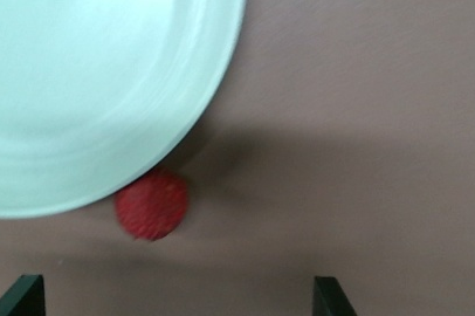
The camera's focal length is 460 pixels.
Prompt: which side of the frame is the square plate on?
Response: It's on the left, but the plate is round rather than square.

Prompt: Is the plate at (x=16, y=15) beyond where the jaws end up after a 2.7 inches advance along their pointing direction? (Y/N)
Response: N.

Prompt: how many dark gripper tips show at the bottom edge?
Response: Two

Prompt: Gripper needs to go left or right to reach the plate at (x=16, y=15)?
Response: Left.

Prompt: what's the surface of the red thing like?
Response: It looks bumpy and textured, a bit like a raspberry.

